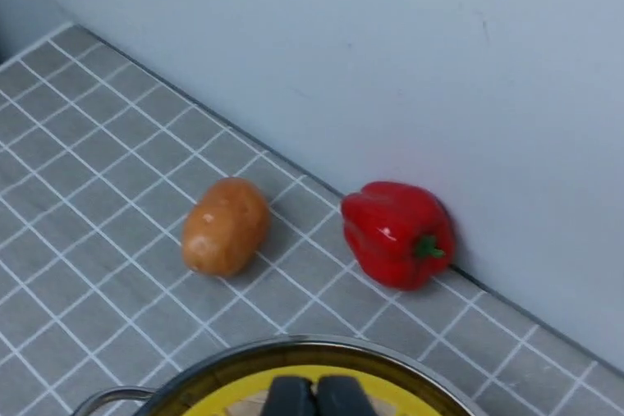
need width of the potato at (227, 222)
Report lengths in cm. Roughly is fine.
Probably around 8 cm.
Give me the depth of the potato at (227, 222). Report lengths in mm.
I'd estimate 596 mm.
